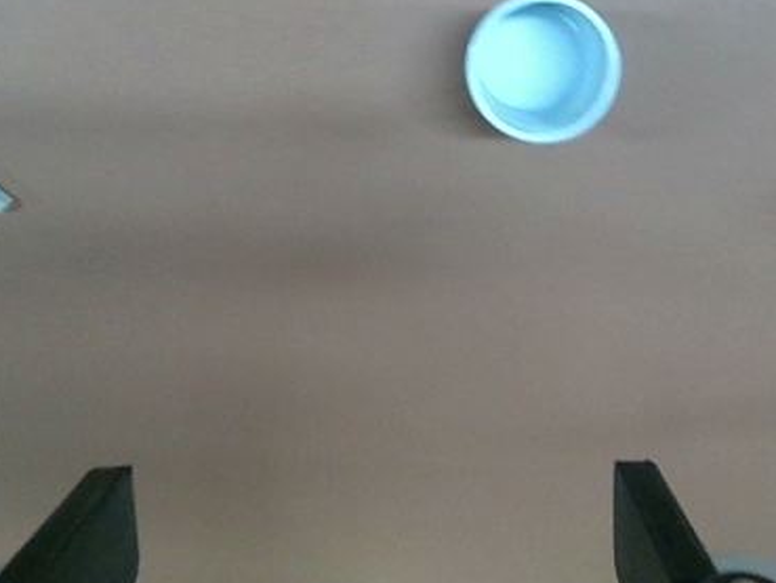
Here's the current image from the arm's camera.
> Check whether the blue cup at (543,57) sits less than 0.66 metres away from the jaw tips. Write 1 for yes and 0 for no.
1
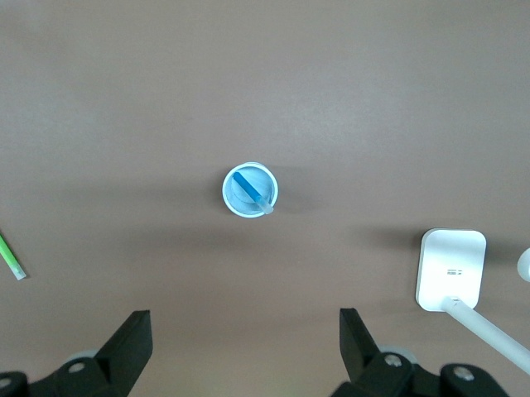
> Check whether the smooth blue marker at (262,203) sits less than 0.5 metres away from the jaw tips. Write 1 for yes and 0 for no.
1
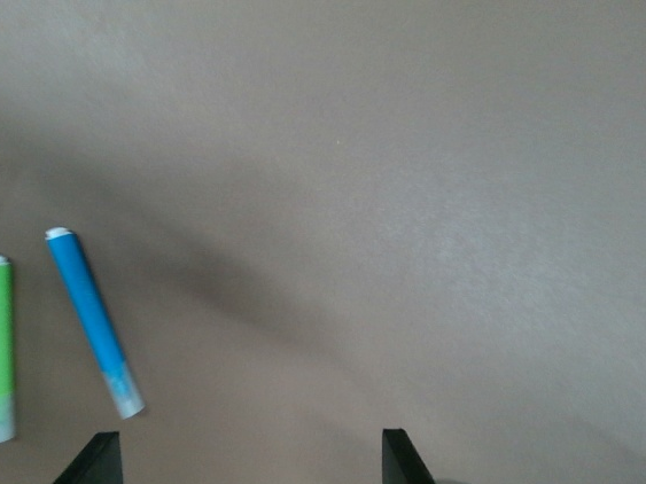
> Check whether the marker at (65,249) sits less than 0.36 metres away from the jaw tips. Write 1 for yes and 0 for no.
1
